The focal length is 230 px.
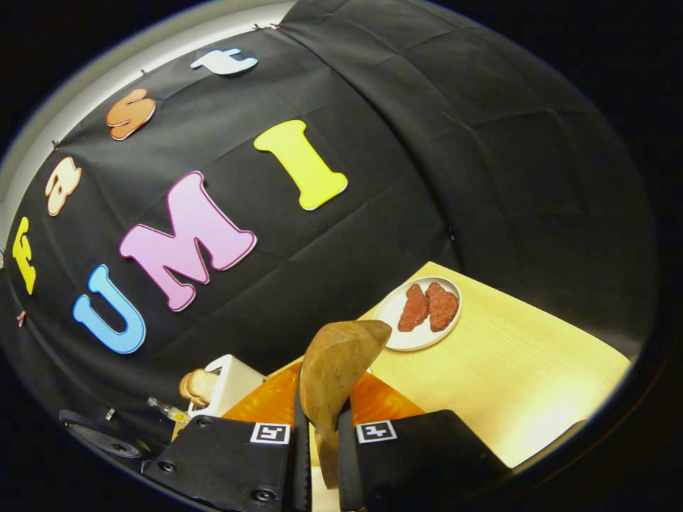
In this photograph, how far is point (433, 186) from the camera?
0.764 meters

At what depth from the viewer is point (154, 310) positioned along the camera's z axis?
479 mm

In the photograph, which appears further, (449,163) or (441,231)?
(441,231)

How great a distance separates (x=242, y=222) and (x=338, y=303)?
39.7 centimetres

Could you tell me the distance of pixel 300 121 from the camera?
1.993ft

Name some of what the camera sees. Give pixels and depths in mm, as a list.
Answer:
- spoon (335,369): 83 mm

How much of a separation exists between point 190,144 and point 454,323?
839mm

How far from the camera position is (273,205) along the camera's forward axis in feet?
1.971

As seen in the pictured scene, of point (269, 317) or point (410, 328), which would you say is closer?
point (410, 328)

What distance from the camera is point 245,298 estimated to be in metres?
0.590

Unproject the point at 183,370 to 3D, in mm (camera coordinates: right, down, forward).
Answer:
(-513, 430, 524)

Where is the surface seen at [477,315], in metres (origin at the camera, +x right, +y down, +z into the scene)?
(0.265, 0.126, 0.370)

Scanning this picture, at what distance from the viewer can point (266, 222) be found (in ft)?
1.958

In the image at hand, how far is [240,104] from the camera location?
20.75 inches

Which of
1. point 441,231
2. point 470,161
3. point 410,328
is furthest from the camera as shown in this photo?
point 441,231

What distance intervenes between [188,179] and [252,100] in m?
0.375

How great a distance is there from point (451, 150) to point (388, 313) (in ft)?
2.031

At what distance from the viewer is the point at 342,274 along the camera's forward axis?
0.695m
